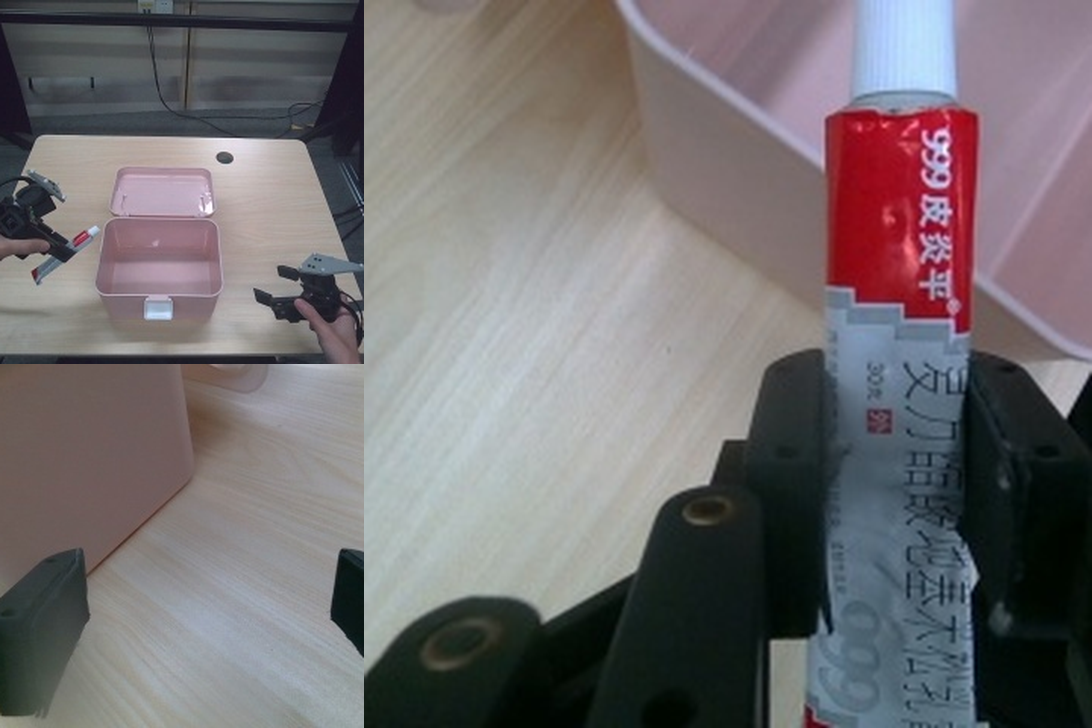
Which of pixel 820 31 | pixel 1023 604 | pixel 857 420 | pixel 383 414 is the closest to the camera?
pixel 1023 604

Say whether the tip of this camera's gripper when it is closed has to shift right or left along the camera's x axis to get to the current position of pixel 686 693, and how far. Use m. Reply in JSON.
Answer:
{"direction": "left", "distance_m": 0.030}

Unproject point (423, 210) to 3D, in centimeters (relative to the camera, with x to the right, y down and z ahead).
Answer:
(-10.9, -5.6, 25.7)

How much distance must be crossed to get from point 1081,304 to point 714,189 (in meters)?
0.122

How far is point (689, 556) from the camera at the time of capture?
64 millimetres

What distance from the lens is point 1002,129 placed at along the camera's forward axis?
0.929 feet

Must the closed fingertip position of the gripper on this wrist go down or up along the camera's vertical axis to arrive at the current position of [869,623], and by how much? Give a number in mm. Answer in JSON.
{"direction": "down", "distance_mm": 30}

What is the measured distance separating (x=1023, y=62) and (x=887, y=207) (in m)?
0.257

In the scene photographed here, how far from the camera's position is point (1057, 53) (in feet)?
0.944

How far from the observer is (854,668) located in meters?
0.094

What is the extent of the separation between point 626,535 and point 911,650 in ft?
0.589

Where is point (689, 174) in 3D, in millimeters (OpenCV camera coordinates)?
(-11, -58, 206)

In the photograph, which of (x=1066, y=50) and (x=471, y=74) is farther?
(x=1066, y=50)

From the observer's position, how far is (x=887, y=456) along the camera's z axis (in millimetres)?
93

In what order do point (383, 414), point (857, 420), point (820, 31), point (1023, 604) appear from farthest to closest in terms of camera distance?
point (820, 31), point (383, 414), point (857, 420), point (1023, 604)

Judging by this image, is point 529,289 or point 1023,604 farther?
point 529,289

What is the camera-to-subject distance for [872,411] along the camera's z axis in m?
0.093

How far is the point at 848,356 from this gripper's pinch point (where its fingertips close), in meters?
0.021

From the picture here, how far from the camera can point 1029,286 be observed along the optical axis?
252 mm

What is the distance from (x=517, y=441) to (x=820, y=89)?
0.186m

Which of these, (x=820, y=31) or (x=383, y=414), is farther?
(x=820, y=31)

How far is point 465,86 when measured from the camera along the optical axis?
0.855ft

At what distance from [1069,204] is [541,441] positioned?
0.235 meters

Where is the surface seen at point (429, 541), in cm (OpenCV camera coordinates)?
(-10.5, 6.3, 25.2)

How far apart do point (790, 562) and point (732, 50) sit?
24.6cm

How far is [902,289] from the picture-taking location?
90 mm

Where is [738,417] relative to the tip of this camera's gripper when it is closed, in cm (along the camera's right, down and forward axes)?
(-2.2, 1.4, 15.4)
